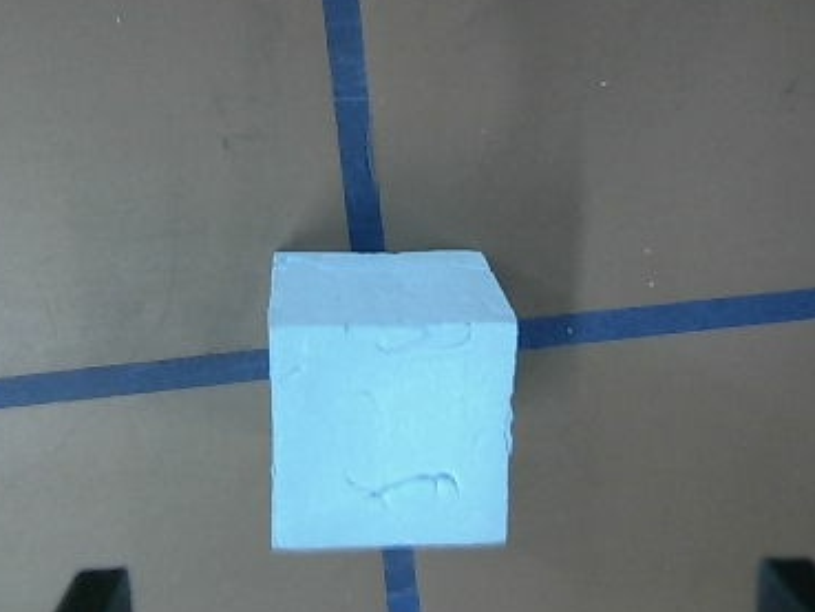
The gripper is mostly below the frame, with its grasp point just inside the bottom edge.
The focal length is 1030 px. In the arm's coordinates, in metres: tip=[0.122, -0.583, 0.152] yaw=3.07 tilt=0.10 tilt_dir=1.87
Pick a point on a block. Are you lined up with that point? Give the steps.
Block: at (389, 343)
Where the gripper would land: (399, 390)
Gap right in the picture ≈ -0.002 m
Gap up in the picture ≈ 0.012 m
Picture right, in the arm's axes = (cos(yaw), sin(yaw)) = (cos(3.07), sin(3.07)) = (-0.997, 0.072)
Picture up, in the arm's axes = (-sin(yaw), cos(yaw)) = (-0.072, -0.997)
Move = gap right * picture right + gap up * picture up = -0.002 * (-0.997, 0.072) + 0.012 * (-0.072, -0.997) = (0.001, -0.012) m
Goal = tip + move = (0.122, -0.583) + (0.001, -0.012) = (0.123, -0.595) m
Distance to move = sqrt(0.001^2 + (-0.012)^2) = 0.012 m
Lined up (within 0.02 m)? 0.012 < 0.02, so yes
